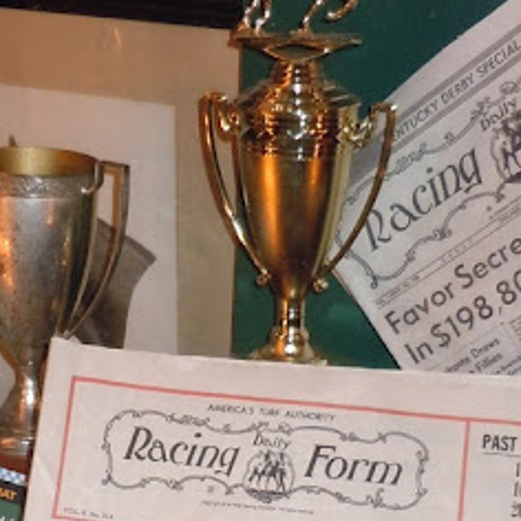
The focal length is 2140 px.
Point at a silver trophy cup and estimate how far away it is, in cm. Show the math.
Location: (29, 259)
Endpoints: (23, 460), (32, 149)
Apparent span = √((32 - 23)² + (460 - 149)²) = 311 px
Physical span ≈ 21.6 cm
Distance = focal length × physical span / apparent span = 2140 × 21.6 / 311 = 148.6 cm
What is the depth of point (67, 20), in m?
1.58
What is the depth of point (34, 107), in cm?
163.1
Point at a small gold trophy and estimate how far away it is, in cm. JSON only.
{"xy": [296, 129], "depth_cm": 136.7}
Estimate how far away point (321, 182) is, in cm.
138.0
